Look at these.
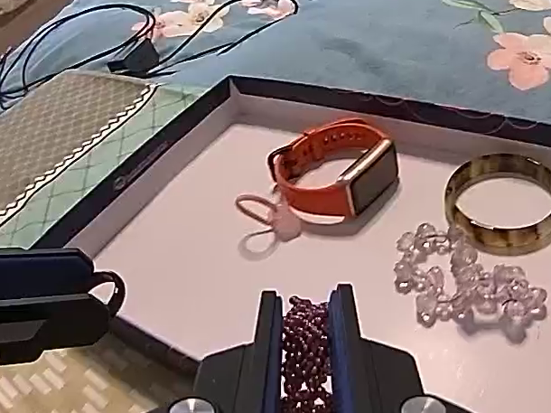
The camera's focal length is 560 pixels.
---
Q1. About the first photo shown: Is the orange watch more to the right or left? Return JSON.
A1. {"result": "right"}

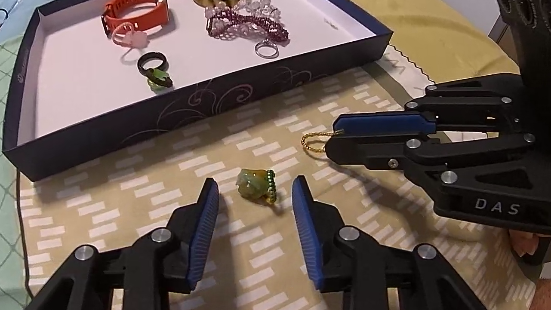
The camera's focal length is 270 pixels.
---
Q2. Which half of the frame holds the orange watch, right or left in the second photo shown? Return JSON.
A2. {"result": "left"}

